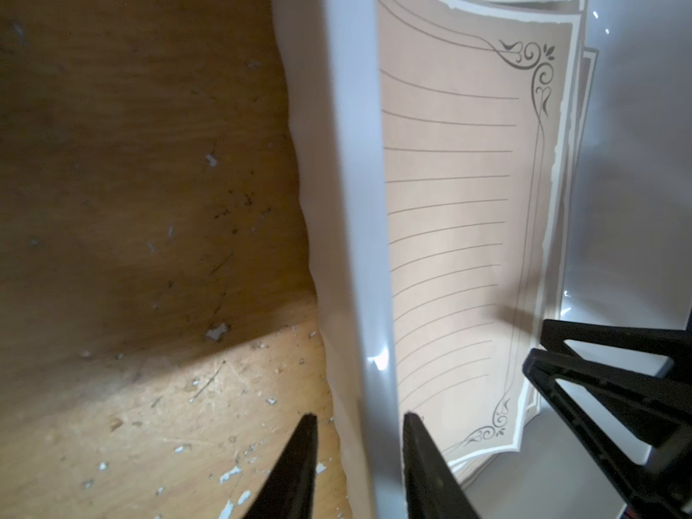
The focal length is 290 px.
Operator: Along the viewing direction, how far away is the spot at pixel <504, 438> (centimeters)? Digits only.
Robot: 22.0
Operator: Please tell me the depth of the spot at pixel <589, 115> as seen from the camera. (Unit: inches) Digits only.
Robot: 7.0
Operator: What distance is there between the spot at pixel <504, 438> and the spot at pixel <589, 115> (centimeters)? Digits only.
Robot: 22.0
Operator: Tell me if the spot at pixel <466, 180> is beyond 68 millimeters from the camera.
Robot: Yes
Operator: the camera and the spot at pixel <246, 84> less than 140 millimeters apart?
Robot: Yes
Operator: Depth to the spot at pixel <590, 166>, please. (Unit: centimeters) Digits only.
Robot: 18.4
